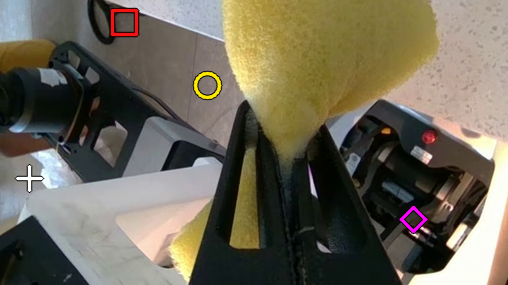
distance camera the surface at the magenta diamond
101 cm
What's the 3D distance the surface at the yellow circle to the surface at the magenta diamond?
93 cm
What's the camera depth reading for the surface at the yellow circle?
170 cm
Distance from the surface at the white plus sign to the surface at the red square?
129 cm
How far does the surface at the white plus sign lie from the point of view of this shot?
267 cm
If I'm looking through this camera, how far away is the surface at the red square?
193 cm
